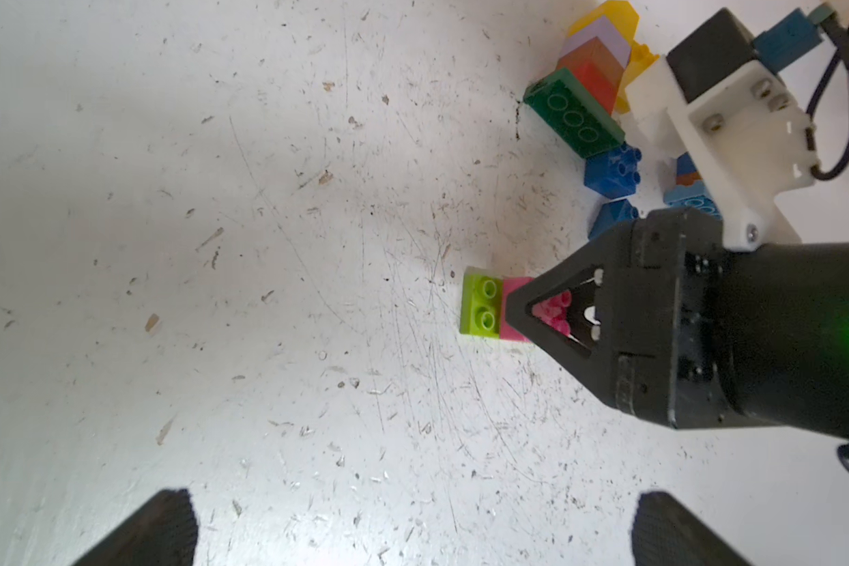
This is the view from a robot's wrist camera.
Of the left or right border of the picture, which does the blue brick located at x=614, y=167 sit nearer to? right
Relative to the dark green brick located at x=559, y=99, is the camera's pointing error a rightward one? no
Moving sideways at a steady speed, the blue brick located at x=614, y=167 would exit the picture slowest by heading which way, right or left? left
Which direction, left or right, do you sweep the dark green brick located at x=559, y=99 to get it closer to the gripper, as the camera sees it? left
